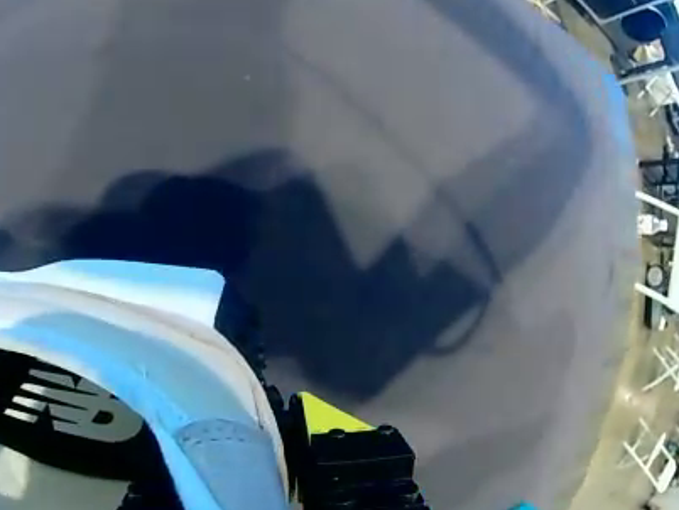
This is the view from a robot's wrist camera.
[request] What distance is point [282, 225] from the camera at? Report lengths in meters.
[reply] 0.213 meters
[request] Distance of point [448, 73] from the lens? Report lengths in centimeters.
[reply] 26.4 centimeters
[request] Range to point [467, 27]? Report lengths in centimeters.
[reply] 27.6 centimeters
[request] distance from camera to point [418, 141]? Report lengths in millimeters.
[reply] 250 millimeters
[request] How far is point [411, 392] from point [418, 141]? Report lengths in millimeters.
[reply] 186 millimeters
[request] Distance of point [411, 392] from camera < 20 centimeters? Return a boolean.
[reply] False
